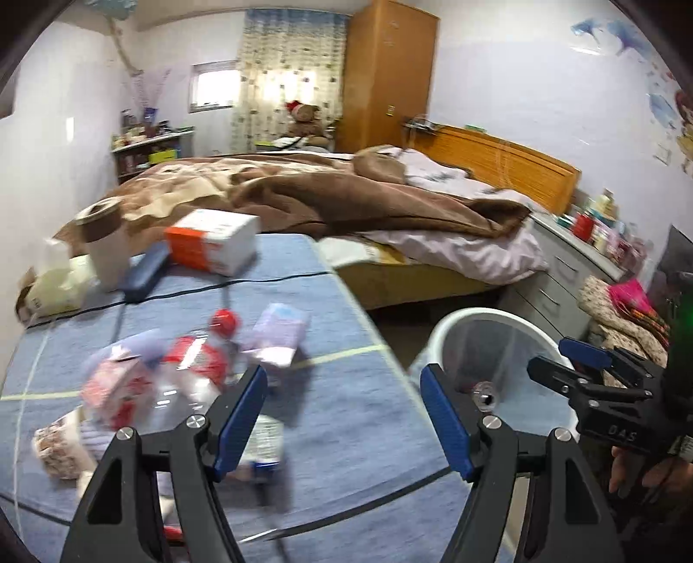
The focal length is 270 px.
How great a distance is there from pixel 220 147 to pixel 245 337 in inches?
102.28

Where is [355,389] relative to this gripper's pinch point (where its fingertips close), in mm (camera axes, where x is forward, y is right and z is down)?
(114, 12, 52)

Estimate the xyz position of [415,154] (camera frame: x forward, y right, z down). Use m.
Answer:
(1.564, 0.491, -0.969)

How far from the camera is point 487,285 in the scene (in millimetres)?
855

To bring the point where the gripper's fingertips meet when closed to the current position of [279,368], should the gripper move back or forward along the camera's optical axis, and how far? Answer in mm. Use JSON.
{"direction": "forward", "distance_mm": 71}

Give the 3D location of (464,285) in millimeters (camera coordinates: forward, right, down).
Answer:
(817, 402, -44)

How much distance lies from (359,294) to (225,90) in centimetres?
252.0

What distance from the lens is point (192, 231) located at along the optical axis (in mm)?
334

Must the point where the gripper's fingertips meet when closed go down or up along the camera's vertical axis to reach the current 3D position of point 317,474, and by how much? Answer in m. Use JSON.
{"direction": "down", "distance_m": 0.103}

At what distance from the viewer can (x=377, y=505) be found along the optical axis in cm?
15.7

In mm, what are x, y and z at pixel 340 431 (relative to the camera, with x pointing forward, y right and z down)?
(209, -2, 113)

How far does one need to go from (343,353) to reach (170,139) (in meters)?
2.490

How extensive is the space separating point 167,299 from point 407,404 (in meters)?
0.327

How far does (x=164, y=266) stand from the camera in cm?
35.5

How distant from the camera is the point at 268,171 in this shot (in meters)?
0.937

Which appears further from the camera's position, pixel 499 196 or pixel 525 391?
pixel 499 196

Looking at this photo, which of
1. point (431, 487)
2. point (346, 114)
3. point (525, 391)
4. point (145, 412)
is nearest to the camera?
point (145, 412)

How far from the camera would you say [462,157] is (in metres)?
1.390

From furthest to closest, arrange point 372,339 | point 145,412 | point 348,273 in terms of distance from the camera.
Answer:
point 348,273 > point 372,339 > point 145,412

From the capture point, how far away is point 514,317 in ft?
1.133

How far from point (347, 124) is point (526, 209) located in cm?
188.0

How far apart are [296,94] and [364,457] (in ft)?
9.128

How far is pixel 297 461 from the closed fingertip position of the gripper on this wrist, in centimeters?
11.4

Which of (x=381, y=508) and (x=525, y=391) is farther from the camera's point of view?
(x=525, y=391)

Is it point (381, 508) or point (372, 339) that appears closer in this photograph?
point (381, 508)

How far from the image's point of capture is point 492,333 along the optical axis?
0.363 metres

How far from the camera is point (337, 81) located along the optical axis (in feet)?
6.297
